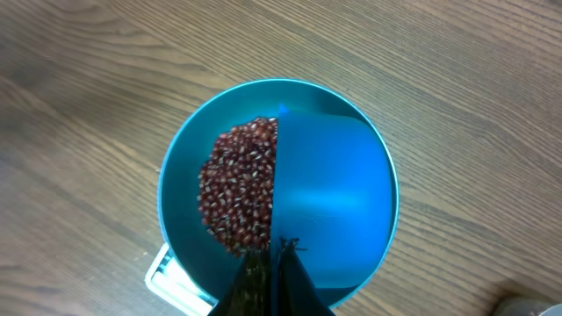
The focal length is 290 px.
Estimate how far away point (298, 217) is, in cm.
10.0
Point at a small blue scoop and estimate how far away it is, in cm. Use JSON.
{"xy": [332, 191], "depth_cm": 10.2}
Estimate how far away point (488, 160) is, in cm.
29.8
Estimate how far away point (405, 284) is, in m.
0.29
